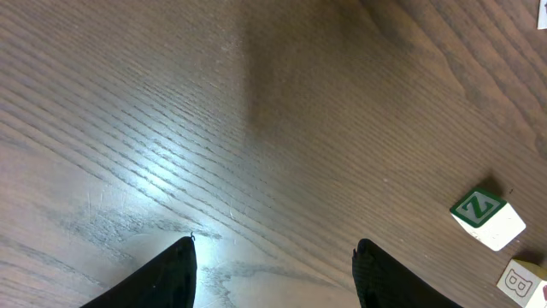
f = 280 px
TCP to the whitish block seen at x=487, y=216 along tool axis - 92 mm
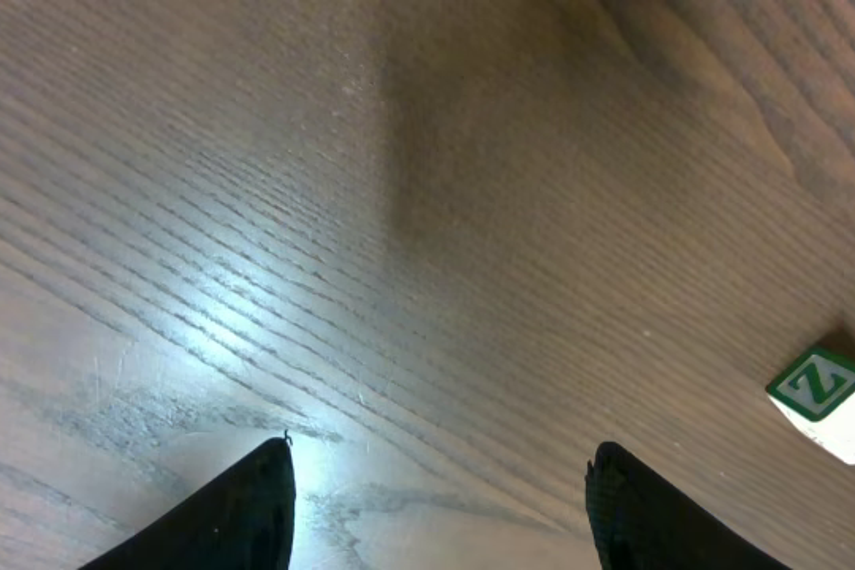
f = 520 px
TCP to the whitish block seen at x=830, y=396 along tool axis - 96 mm
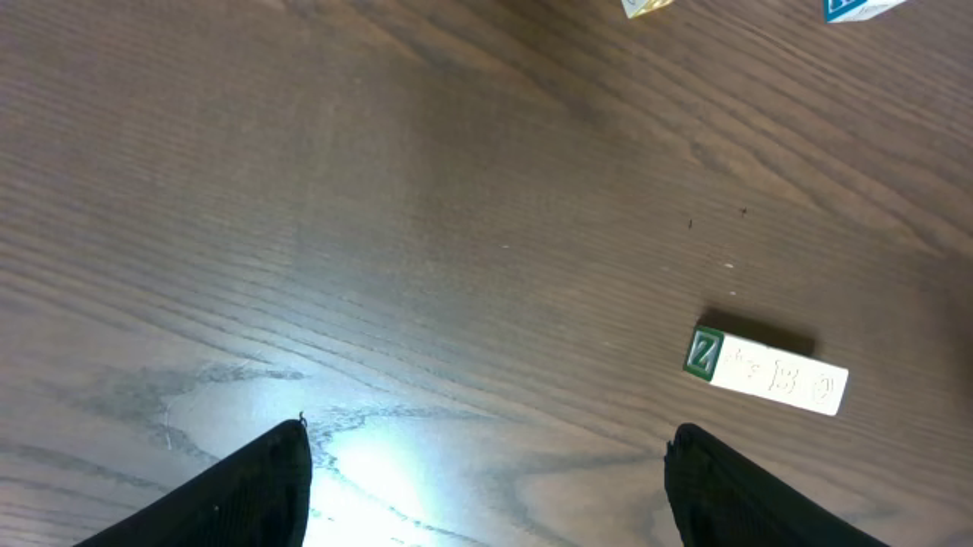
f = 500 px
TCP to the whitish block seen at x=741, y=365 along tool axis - 159 mm
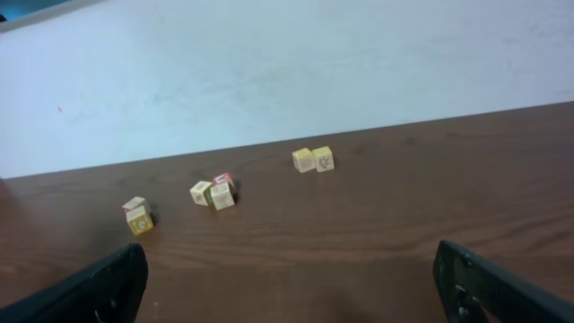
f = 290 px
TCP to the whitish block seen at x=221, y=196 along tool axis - 318 mm
